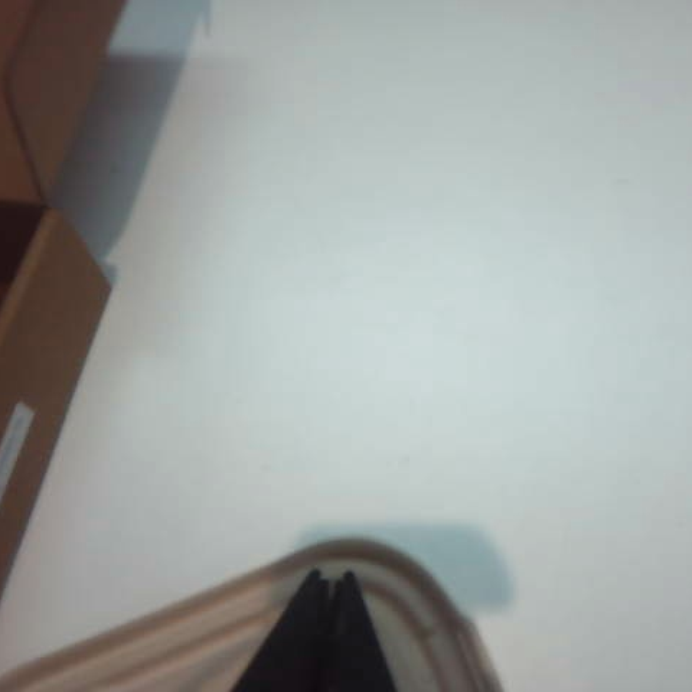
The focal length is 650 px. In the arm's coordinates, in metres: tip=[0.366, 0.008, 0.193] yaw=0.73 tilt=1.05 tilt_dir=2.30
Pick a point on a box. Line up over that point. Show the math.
Box: at (16, 289)
Spot straight below the gripper: (371, 665)
Error right in the image: about -0.140 m
Error up in the image: about 0.124 m
Image right, in the arm's axes = (cos(yaw), sin(yaw)) = (cos(0.73), sin(0.73)) = (0.745, 0.667)
Image up, in the arm's axes = (-sin(yaw), cos(yaw)) = (-0.667, 0.745)
Move = error right * image right + error up * image up = -0.140 * (0.745, 0.667) + 0.124 * (-0.667, 0.745) = (-0.187, -0.001) m
New position = tip + move = (0.366, 0.008) + (-0.187, -0.001) = (0.179, 0.007) m
Length of the move = sqrt((-0.187)^2 + (-0.001)^2) = 0.187 m
Lined up to begin with (within 0.02 m)? 0.187 >= 0.02, so no
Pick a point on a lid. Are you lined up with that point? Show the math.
Lid: at (199, 642)
Spot straight below the gripper: (371, 665)
Error right in the image: about -0.064 m
Error up in the image: about 0.006 m
Image right, in the arm's axes = (cos(yaw), sin(yaw)) = (cos(0.73), sin(0.73)) = (0.745, 0.667)
Image up, in the arm's axes = (-sin(yaw), cos(yaw)) = (-0.667, 0.745)
Move = error right * image right + error up * image up = -0.064 * (0.745, 0.667) + 0.006 * (-0.667, 0.745) = (-0.052, -0.038) m
New position = tip + move = (0.366, 0.008) + (-0.052, -0.038) = (0.314, -0.030) m
Length of the move = sqrt((-0.052)^2 + (-0.038)^2) = 0.064 m
Lined up (within 0.02 m)? 0.064 >= 0.02, so no
